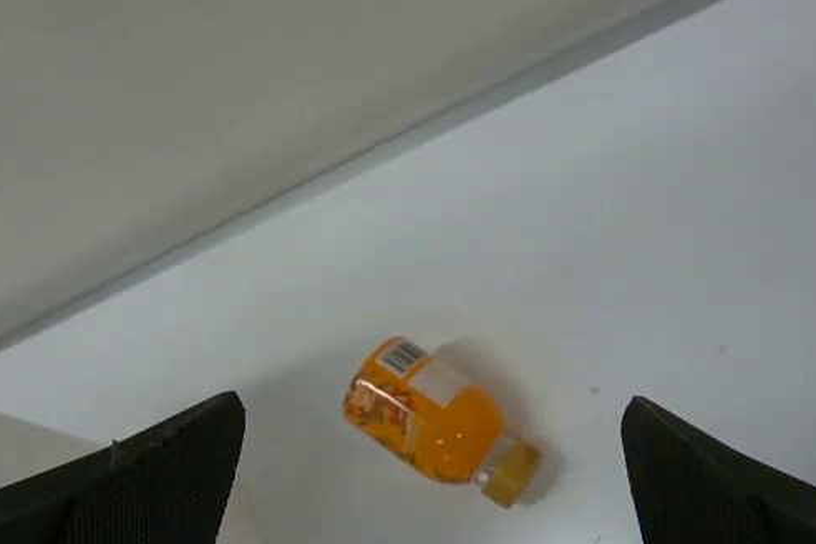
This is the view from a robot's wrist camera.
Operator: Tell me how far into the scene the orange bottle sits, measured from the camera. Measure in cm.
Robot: The orange bottle lies at roughly 36.5 centimetres from the camera.
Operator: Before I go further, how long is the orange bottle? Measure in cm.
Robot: The length of the orange bottle is about 11.6 centimetres.
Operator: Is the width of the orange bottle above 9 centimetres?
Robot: no
